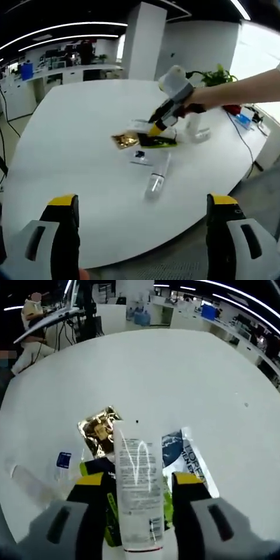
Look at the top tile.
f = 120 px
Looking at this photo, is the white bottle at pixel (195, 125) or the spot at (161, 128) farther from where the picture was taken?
white bottle at pixel (195, 125)
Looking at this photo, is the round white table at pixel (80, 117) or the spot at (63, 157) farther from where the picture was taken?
round white table at pixel (80, 117)
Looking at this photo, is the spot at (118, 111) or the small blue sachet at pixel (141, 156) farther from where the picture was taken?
spot at (118, 111)
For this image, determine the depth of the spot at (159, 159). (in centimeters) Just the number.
28.0
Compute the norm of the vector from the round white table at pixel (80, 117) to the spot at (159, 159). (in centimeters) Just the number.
34.1
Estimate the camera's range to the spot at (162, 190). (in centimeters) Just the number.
24.3
